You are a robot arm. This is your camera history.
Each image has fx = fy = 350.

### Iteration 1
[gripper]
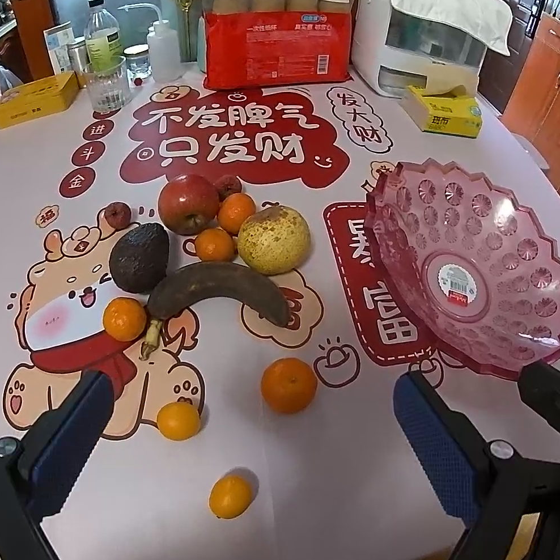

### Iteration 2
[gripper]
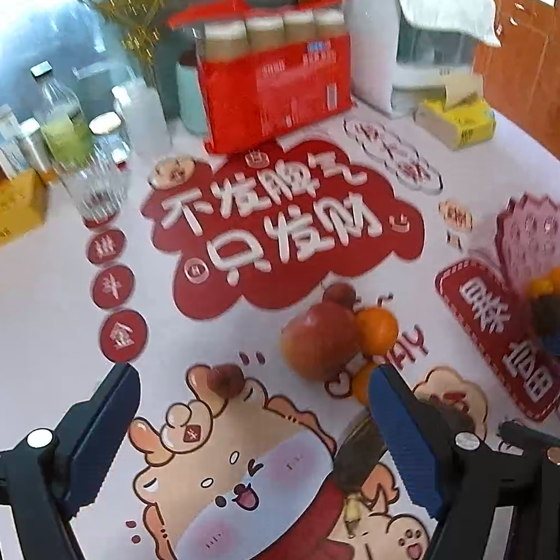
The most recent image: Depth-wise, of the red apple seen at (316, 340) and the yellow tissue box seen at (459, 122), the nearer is the red apple.
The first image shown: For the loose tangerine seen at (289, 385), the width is 45 millimetres.
